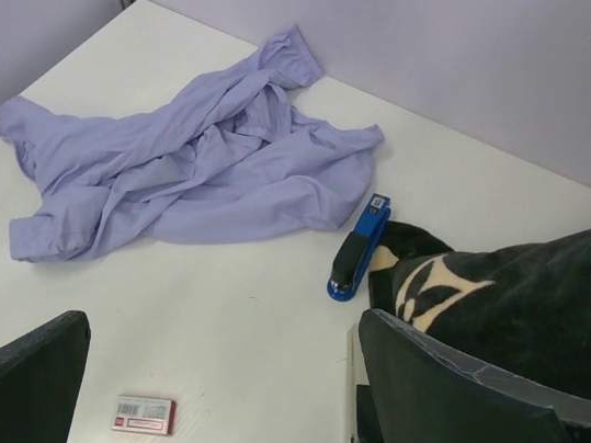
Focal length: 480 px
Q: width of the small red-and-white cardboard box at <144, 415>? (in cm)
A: Something like 3.9 cm.
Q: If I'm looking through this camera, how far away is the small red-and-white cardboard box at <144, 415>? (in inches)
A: Maybe 21.7 in.
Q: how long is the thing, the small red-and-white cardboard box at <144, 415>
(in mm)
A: around 71 mm
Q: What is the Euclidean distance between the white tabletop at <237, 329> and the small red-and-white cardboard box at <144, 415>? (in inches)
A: 5.9 in
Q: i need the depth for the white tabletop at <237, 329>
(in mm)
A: Close to 596 mm.
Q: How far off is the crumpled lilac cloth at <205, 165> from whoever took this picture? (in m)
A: About 0.655 m from the camera.
